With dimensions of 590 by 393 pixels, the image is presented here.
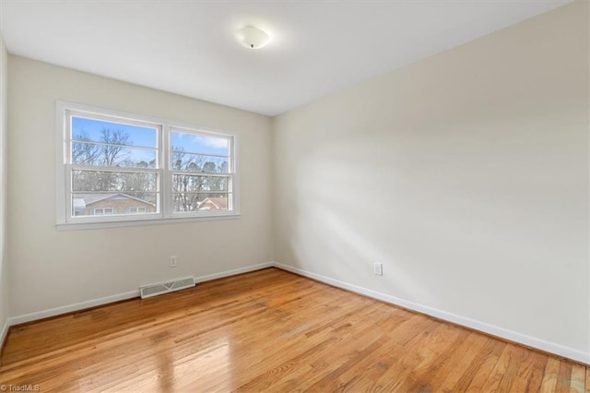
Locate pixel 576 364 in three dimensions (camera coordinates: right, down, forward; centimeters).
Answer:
(192, 114, 182)

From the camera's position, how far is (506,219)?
7.05ft

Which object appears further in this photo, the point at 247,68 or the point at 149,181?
the point at 149,181

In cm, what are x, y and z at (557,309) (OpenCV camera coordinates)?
(189, 82, 194)

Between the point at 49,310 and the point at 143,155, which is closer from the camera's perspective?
the point at 49,310

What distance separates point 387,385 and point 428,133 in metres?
2.14

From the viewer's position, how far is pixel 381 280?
2973 mm

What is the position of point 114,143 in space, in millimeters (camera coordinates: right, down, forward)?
(-2049, -603, 3049)

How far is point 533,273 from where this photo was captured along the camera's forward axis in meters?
2.03

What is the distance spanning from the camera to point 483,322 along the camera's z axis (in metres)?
2.26

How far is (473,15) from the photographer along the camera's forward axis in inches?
78.7

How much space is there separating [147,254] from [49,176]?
4.08ft

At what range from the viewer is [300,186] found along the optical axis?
3.98 m

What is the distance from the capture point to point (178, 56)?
8.30ft

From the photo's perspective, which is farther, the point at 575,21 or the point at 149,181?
the point at 149,181

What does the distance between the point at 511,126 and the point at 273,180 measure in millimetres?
3159

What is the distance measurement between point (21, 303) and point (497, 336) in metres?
4.18

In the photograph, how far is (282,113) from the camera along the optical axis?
14.0 ft

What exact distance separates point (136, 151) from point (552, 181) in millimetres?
3983

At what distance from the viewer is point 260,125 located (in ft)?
14.4

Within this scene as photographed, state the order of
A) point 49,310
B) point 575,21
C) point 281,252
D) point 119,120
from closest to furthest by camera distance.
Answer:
1. point 575,21
2. point 49,310
3. point 119,120
4. point 281,252

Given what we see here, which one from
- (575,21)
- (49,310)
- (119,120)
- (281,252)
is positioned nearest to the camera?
(575,21)

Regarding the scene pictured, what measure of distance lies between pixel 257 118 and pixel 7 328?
12.0ft
